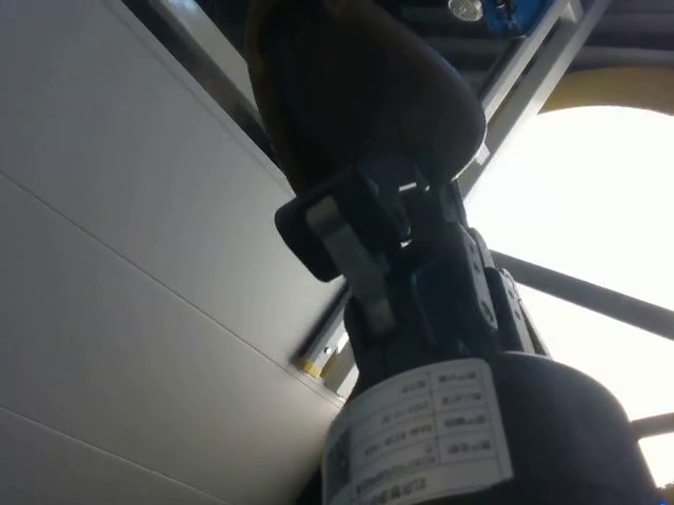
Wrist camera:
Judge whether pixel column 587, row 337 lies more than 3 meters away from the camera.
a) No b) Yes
a)
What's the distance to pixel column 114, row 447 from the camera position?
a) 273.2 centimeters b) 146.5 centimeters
b)
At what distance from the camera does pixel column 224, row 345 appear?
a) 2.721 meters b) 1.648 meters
b)
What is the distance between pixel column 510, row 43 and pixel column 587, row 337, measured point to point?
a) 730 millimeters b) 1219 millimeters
b)
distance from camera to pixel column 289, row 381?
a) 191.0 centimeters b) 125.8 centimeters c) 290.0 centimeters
a)
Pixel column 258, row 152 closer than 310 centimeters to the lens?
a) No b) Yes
b)
